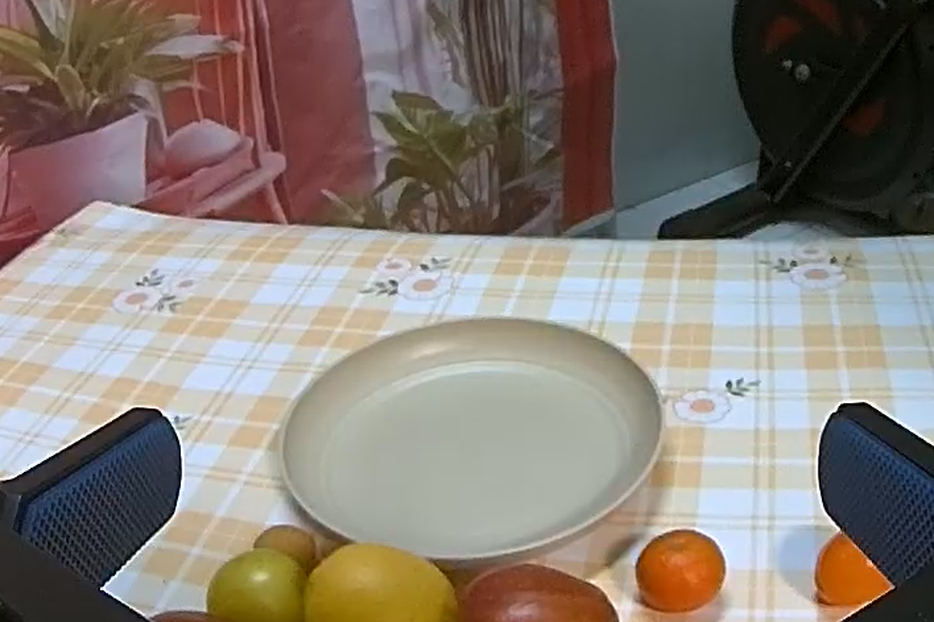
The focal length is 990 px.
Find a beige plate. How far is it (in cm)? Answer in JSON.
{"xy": [467, 443], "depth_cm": 51.1}
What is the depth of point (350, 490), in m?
0.482
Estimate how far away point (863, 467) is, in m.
0.118
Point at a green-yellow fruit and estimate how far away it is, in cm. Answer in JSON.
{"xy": [255, 591], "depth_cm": 37.4}
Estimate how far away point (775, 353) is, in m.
0.562
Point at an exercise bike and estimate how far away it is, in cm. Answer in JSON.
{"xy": [885, 67], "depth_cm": 143.7}
